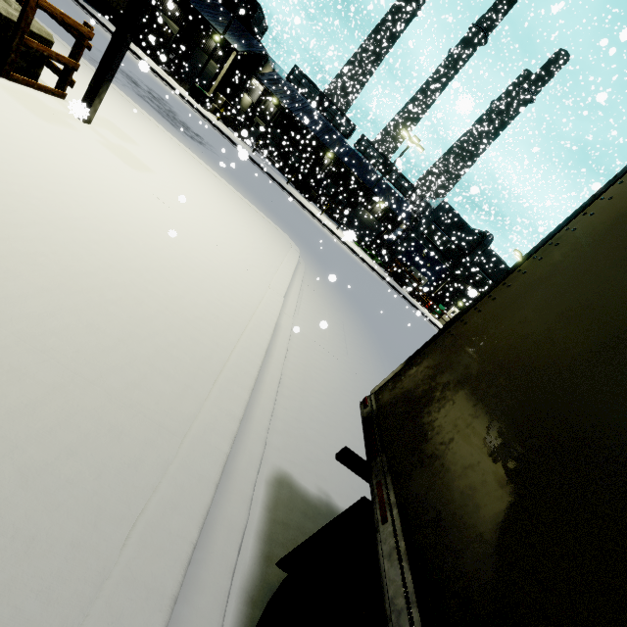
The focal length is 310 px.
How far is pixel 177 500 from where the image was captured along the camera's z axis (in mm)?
1878

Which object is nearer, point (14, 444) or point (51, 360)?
point (14, 444)

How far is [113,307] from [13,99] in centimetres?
400

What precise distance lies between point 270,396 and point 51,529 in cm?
234

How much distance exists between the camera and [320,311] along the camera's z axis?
7.82 meters

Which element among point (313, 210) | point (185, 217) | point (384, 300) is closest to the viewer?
point (185, 217)

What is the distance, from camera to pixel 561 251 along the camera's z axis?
1.90 meters

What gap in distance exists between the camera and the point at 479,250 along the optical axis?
36.7 m

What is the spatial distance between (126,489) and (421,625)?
1580 mm

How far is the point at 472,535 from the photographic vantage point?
123 cm

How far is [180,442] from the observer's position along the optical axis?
7.24ft

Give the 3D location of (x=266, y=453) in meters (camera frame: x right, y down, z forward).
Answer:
(-0.46, 1.37, 3.08)

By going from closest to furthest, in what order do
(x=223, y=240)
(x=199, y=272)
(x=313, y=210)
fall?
1. (x=199, y=272)
2. (x=223, y=240)
3. (x=313, y=210)

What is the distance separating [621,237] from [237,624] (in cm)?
306

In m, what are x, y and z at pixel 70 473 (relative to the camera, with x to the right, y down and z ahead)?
(-1.27, 0.84, 1.64)

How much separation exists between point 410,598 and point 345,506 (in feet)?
7.24

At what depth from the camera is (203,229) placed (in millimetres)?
5555

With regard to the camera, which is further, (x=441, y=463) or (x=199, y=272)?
(x=199, y=272)

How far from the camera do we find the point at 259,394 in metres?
3.53

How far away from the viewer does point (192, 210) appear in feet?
19.5

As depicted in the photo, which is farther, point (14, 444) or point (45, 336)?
point (45, 336)

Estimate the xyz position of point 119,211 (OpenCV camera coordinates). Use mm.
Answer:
(-2486, -1309, 4008)

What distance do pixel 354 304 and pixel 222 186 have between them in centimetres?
573
